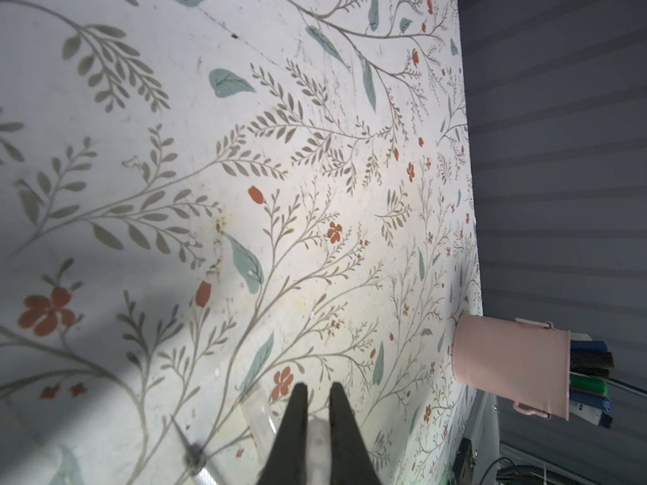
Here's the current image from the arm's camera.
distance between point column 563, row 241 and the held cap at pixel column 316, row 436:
52 centimetres
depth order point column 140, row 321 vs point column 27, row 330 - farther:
point column 140, row 321
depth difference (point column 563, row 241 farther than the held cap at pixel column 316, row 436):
35 centimetres
